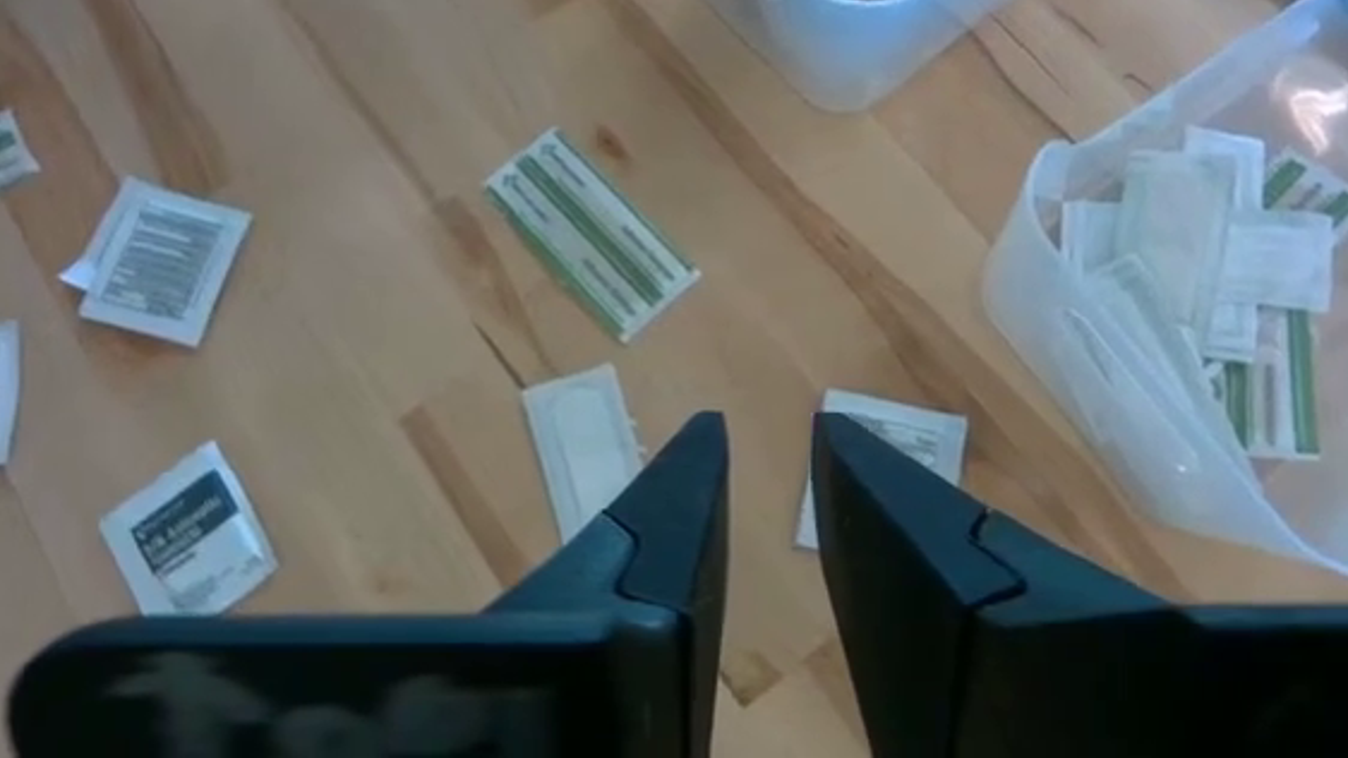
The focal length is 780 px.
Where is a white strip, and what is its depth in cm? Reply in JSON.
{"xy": [579, 418], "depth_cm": 28.6}
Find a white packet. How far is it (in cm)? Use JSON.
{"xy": [183, 533], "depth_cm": 28.0}
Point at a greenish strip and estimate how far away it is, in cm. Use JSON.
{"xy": [579, 217], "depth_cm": 30.6}
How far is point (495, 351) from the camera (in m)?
0.29
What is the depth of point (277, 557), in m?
0.28
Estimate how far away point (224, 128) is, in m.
0.33
